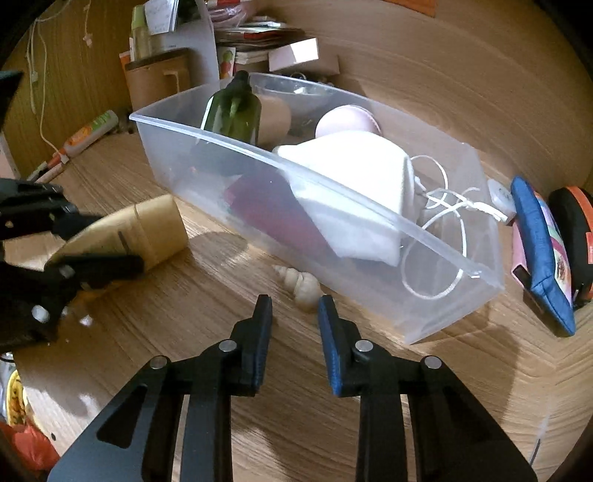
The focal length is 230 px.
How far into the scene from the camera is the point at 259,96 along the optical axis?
0.605 ft

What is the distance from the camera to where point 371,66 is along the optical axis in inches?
9.06

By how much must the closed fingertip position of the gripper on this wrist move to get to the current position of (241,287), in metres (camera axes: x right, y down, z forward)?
(-0.033, -0.011, 0.007)

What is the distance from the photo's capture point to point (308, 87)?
19.8cm

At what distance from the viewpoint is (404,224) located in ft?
0.245

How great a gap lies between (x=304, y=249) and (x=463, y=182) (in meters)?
0.152

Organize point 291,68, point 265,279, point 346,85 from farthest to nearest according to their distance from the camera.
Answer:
point 346,85, point 291,68, point 265,279

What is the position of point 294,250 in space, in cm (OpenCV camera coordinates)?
(0.1, 0.2, 13.3)

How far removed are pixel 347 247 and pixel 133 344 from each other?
0.134 meters

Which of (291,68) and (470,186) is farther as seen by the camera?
(291,68)

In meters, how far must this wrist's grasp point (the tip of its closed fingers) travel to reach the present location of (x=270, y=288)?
0.020

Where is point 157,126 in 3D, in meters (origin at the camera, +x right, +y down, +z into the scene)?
(-0.091, -0.080, 0.118)

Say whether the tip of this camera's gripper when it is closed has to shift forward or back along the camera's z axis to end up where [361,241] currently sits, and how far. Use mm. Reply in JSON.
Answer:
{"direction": "back", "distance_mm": 36}

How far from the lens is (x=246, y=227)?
14.9 centimetres

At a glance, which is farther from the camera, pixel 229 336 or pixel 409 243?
pixel 229 336

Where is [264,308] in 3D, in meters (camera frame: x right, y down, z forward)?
(-0.013, 0.028, 0.100)

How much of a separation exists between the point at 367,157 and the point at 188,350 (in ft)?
0.466

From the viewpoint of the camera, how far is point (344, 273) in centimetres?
12.0

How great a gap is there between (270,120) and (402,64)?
210 millimetres

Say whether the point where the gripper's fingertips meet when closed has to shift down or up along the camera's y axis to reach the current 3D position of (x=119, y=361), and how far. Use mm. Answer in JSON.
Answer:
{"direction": "down", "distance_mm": 33}

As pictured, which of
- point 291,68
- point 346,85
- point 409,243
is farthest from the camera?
point 346,85

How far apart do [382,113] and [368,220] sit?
0.521ft

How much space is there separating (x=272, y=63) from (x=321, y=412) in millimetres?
353

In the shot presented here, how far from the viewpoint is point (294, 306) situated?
13.2 cm

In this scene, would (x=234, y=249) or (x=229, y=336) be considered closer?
(x=229, y=336)

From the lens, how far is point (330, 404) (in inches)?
3.88

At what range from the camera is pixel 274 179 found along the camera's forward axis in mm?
98
